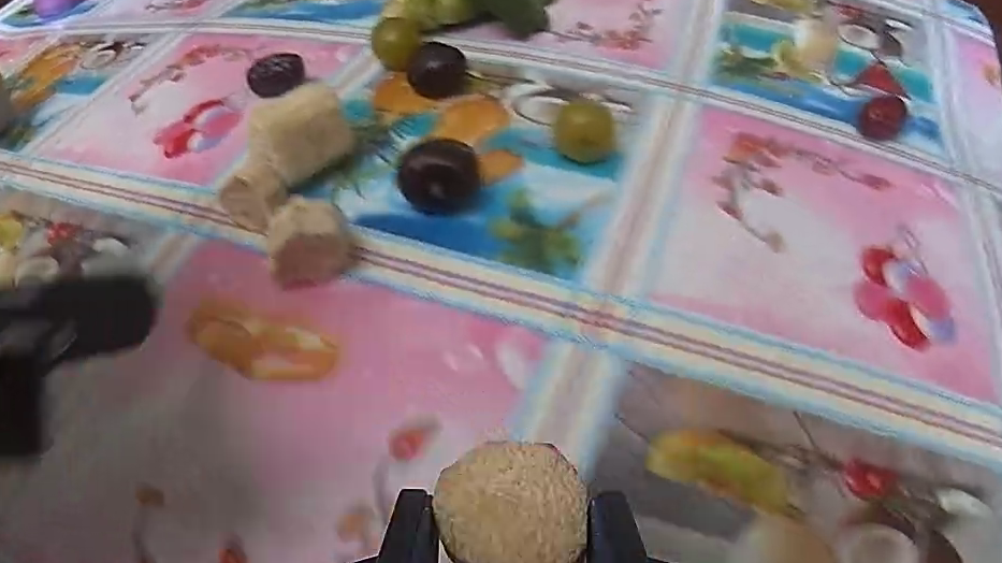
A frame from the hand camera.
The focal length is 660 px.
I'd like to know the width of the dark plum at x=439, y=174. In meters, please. Probably around 0.029 m.
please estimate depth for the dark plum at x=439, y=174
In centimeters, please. I'd say 20.5 cm.
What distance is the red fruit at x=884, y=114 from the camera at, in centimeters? The red fruit at x=884, y=114 sits about 24.7 cm away.
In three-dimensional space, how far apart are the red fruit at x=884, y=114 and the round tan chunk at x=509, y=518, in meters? Roughly 0.252 m.
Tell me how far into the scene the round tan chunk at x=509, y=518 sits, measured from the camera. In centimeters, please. Roughly 11.3 cm.
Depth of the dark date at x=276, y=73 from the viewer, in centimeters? Somewhere near 26.3 cm.
